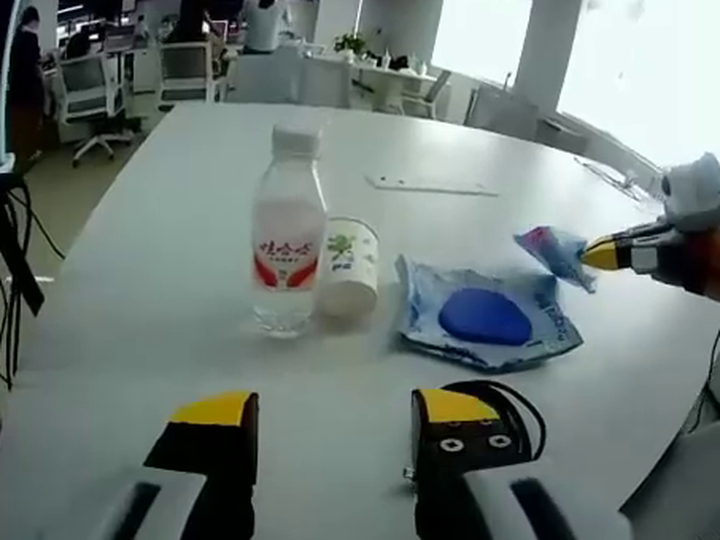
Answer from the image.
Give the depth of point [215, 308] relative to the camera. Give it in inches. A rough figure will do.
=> 11 inches
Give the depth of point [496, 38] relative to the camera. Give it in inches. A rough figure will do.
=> 117 inches
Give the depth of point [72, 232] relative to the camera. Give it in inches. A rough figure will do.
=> 54 inches
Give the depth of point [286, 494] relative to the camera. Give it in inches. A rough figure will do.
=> 7 inches
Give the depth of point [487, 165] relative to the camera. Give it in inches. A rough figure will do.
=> 32 inches
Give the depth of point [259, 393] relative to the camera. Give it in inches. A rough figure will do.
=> 9 inches
